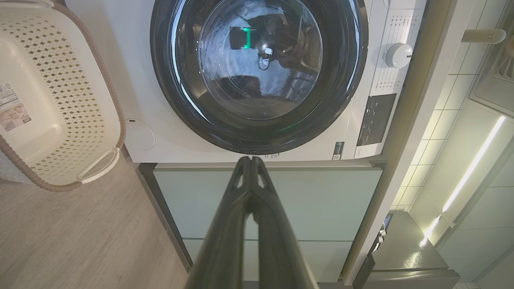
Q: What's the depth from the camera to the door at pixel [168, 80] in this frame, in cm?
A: 47.2
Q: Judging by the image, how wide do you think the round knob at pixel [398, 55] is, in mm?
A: 56
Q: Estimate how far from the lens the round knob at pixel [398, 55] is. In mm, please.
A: 443
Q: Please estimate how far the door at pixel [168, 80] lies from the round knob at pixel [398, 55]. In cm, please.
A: 54.2
